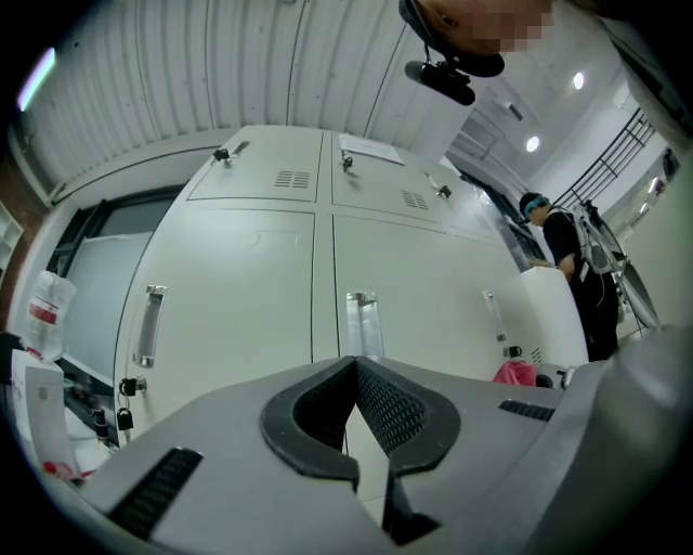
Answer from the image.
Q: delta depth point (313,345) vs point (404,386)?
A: about 109 millimetres
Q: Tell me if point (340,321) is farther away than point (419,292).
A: no
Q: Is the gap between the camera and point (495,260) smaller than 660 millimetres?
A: yes
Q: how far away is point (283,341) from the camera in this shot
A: about 170 millimetres
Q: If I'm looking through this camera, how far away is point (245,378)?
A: about 141 millimetres
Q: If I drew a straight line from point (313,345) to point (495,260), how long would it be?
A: about 494 millimetres
